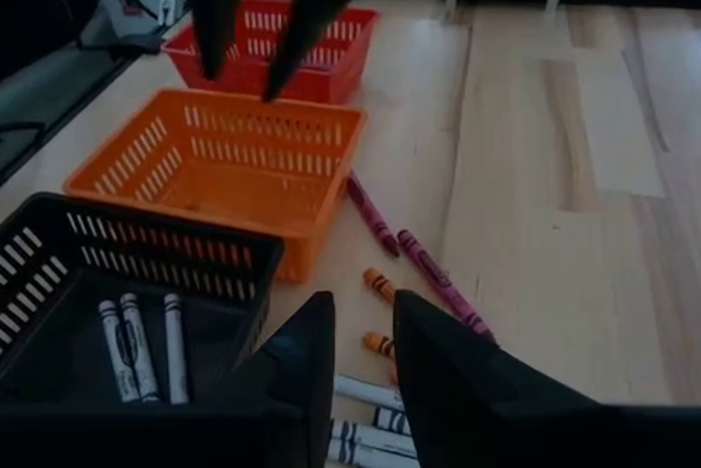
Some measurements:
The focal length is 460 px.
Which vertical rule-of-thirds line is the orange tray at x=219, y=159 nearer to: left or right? left
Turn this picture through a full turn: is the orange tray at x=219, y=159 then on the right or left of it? left
